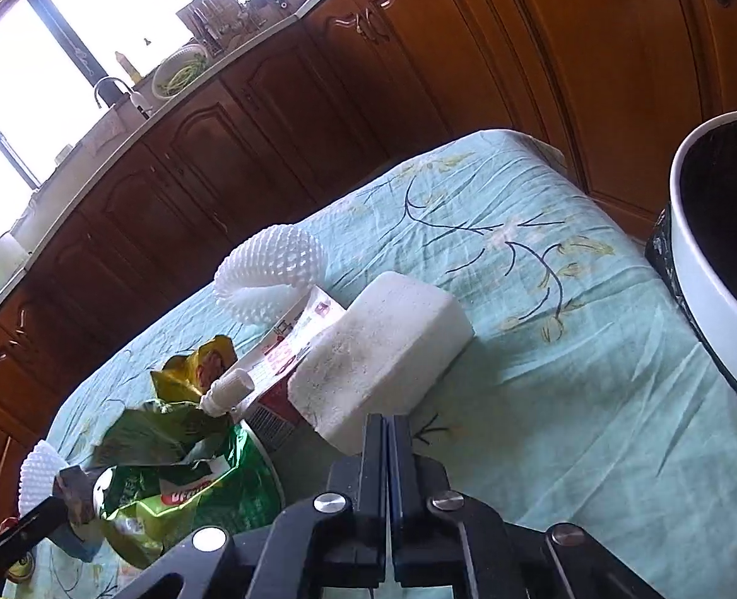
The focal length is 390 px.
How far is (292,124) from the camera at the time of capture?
128.6 cm

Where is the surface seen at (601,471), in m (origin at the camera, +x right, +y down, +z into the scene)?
(0.078, 0.056, 0.103)

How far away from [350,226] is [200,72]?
151.1 cm

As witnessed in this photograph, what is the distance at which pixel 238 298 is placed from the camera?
0.26 m

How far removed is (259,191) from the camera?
1351mm

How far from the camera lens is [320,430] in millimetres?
143

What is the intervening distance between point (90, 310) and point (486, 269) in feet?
5.08

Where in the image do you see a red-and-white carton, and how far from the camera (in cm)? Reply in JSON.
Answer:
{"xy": [291, 358], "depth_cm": 19.1}

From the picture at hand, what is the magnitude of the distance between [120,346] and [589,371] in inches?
64.48

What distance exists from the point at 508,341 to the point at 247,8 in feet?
5.90

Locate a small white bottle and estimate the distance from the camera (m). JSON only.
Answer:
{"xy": [228, 390], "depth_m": 0.175}

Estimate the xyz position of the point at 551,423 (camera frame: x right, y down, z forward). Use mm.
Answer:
(67, 45, 126)

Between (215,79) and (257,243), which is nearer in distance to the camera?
(257,243)

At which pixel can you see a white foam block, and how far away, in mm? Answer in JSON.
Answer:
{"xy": [385, 346], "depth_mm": 155}

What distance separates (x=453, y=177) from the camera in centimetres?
27.5

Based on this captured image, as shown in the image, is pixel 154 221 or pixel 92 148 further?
pixel 92 148

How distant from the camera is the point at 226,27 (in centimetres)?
127.6

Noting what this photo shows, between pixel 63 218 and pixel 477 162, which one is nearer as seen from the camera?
pixel 477 162

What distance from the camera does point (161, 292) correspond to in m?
1.34

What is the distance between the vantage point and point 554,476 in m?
0.11
